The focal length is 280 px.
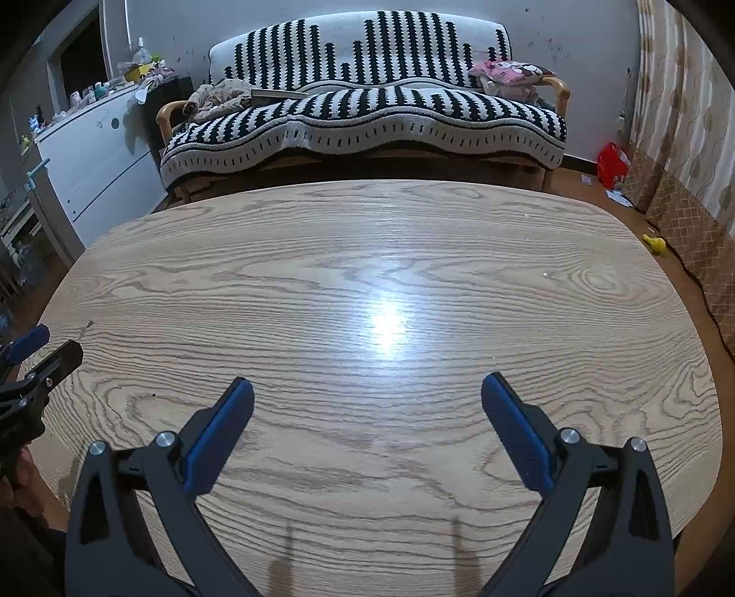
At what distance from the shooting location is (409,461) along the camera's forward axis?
0.541 feet

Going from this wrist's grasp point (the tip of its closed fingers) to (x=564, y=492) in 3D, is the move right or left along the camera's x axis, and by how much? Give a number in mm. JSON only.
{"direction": "right", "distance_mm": 46}

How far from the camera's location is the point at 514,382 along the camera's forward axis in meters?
0.19

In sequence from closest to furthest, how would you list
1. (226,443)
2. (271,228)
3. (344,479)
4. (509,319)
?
(226,443)
(344,479)
(509,319)
(271,228)

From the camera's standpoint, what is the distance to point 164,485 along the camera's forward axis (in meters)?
0.04

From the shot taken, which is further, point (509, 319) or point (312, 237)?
point (312, 237)

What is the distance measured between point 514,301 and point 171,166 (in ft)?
4.09

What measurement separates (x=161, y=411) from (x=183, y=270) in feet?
0.63

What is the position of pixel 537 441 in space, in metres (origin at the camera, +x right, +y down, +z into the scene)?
(0.050, 0.042, 0.065)

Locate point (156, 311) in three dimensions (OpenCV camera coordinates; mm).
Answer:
(-251, 12, 264)

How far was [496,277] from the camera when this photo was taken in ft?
0.88

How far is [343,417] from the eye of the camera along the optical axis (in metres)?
0.19

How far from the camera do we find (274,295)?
26.8 centimetres

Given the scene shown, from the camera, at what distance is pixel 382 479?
6.24 inches

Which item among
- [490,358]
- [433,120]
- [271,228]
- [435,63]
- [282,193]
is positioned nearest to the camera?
[490,358]

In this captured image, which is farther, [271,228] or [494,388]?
[271,228]

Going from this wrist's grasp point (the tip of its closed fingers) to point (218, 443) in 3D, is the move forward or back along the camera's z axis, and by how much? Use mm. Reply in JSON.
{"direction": "back", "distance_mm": 56}

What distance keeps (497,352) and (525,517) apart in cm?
13.7

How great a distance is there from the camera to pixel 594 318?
22.4 centimetres

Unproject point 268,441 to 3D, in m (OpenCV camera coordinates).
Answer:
(-0.072, 0.102, 0.177)

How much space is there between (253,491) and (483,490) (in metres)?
0.16

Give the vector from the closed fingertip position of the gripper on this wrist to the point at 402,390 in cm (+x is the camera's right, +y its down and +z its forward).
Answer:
(2.3, 3.0, 7.1)

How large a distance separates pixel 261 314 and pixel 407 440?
0.17m

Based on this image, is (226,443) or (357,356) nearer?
(226,443)

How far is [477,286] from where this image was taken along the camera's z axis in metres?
0.26

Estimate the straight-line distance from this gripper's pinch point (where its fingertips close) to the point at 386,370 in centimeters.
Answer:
8.5

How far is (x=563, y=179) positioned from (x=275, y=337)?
199.8 centimetres
